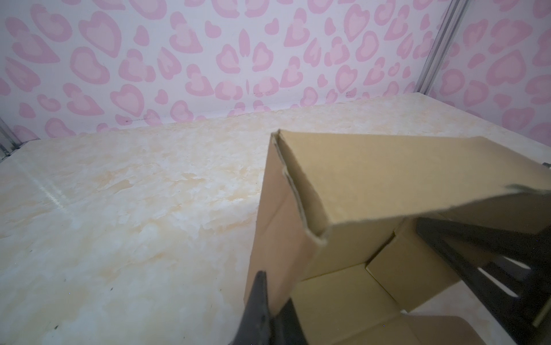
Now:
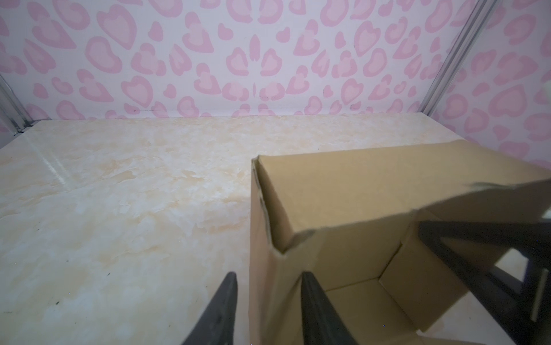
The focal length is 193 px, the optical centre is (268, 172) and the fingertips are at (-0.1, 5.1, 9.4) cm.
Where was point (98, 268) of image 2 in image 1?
[99, 284]
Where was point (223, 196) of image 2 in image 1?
[228, 194]
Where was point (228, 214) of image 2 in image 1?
[235, 211]
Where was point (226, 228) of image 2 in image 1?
[235, 226]
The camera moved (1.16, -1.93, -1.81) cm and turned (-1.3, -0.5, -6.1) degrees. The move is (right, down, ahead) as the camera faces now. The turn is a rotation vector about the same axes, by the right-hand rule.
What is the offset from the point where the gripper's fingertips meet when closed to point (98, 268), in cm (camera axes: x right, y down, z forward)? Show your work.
Match in image 1: (99, 284)
Lens distortion: small
Without the rotation = (99, 284) rotated by (1.3, 0.5, 6.1) degrees = (93, 259)
Disparity in y = 259 − 268 = -9 px, too small to triangulate
Depth by eye ≈ 23.8 cm
Right of the camera ≈ -21.0 cm
Down from the camera ≈ 11.1 cm
From the fingertips = (right, down, depth) − fingertips = (-21.0, 11.1, 23.8) − (-0.1, 5.1, 9.4) = (-20.9, 6.0, 14.4) cm
If I closed now, would that point be between the fingertips? no
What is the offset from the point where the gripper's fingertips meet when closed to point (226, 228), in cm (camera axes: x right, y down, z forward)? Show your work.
Match in image 1: (235, 226)
Lens distortion: small
Without the rotation = (235, 226) rotated by (1.3, 0.5, 6.1) degrees = (232, 218)
Disparity in y = 218 − 228 = -10 px
Pixels from centre = 218 − 172 = 46 px
Depth = (focal length × move down − pixels from centre × move ahead) ÷ disparity = (193 × (-1.93) − 46 × (-1.81)) ÷ (-10) = (-372.49 − (-83.26)) ÷ (-10) = -289.23 ÷ (-10) = 28.9 cm
Right of the camera ≈ -6.3 cm
Down from the camera ≈ 7.9 cm
From the fingertips = (right, down, depth) − fingertips = (-6.3, 7.9, 28.9) − (-0.1, 5.1, 9.4) = (-6.2, 2.8, 19.5) cm
If I closed now, would that point be between the fingertips? no
